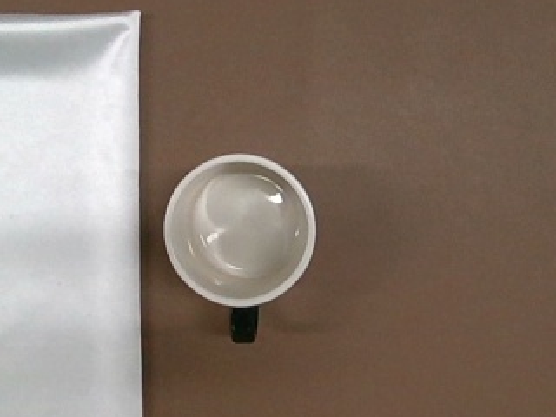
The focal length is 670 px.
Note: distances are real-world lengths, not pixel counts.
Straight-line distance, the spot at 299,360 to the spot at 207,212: 13 cm.
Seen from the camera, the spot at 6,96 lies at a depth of 50 cm.
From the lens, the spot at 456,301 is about 50 cm away.
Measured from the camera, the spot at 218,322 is 51 cm away.
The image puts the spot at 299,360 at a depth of 51 cm.
